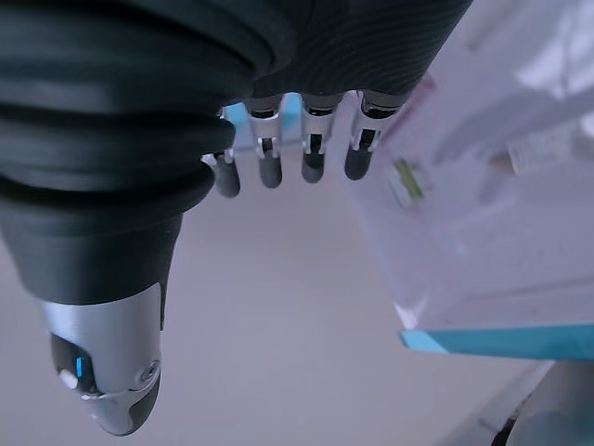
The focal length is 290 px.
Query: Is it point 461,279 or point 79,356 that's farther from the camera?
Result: point 461,279
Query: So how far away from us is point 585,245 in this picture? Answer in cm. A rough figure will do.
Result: 29 cm
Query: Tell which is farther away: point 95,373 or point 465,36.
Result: point 465,36
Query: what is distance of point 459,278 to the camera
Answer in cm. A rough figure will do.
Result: 43 cm
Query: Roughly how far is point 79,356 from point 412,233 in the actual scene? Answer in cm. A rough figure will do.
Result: 43 cm
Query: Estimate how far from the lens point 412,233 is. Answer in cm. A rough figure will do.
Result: 43 cm
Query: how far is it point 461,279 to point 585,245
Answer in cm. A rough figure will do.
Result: 16 cm
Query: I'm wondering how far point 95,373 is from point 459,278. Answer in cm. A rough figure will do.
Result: 47 cm
